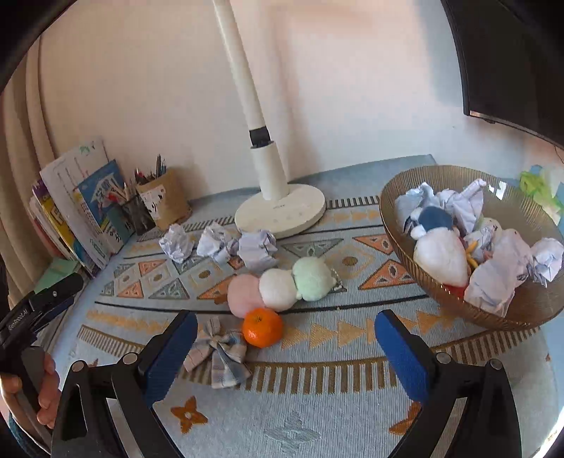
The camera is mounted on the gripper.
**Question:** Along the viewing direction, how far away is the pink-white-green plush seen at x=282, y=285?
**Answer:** approximately 22 centimeters

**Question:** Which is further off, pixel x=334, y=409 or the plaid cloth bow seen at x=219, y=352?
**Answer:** the plaid cloth bow seen at x=219, y=352

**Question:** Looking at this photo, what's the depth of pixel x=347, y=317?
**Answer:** approximately 20 centimeters

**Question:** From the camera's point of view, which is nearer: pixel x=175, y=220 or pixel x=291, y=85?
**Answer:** pixel x=291, y=85

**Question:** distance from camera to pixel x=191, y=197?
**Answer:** approximately 48 centimeters

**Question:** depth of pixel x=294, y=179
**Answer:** approximately 43 centimeters

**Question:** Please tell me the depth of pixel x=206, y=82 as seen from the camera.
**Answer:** approximately 31 centimeters

